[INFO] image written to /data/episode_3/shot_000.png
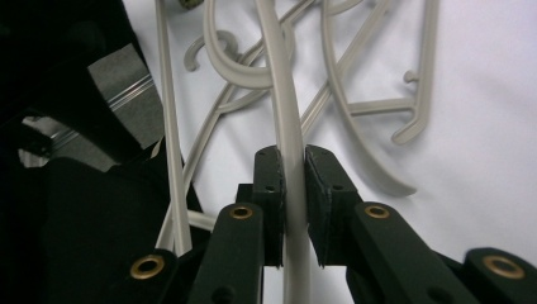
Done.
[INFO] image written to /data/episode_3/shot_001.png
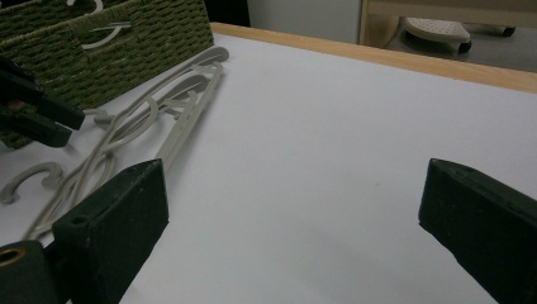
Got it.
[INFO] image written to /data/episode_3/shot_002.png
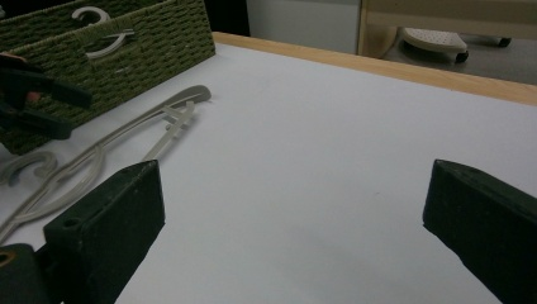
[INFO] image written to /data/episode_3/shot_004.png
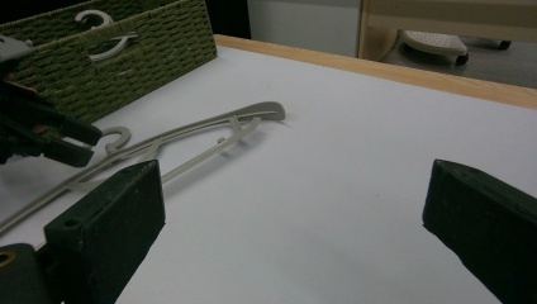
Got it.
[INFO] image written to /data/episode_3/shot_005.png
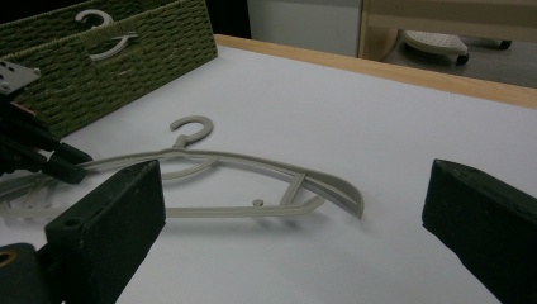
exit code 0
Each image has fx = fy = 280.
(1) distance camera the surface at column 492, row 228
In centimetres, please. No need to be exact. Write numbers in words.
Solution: Seven centimetres
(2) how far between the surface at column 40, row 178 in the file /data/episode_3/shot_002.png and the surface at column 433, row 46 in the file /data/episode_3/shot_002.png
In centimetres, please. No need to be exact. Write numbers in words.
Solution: One hundred ninety centimetres
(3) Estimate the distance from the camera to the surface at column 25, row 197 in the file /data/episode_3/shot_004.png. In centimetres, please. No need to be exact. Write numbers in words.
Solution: Thirty-two centimetres
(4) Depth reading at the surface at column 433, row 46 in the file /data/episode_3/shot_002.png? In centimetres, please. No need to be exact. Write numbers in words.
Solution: One hundred sixty centimetres
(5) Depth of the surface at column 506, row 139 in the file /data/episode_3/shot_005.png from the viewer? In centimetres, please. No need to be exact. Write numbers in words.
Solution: Thirty centimetres
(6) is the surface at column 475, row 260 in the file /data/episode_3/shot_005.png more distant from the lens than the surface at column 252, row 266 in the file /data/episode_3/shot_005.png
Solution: No
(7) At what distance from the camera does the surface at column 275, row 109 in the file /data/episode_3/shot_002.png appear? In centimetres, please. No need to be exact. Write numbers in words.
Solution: Thirty-nine centimetres
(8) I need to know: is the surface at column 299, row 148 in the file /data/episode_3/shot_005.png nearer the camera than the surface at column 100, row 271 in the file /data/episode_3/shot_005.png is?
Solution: No
